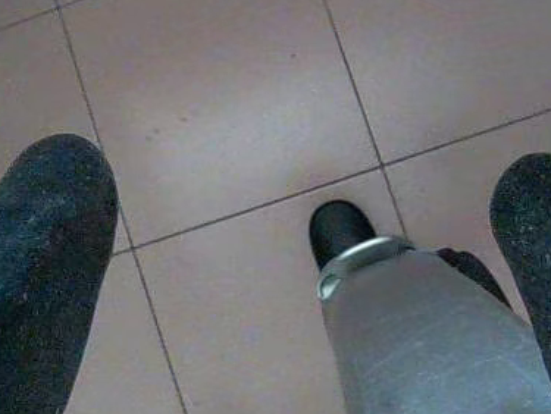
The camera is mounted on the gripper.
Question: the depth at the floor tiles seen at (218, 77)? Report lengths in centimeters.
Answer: 64.4

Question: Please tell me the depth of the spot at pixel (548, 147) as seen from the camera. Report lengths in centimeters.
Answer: 62.3

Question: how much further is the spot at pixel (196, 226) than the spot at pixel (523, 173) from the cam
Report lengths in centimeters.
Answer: 56.1

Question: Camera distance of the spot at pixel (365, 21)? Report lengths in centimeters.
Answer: 62.8

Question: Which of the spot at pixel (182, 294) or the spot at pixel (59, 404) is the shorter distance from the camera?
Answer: spot at pixel (59, 404)

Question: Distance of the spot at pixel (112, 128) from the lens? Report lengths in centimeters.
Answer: 65.7

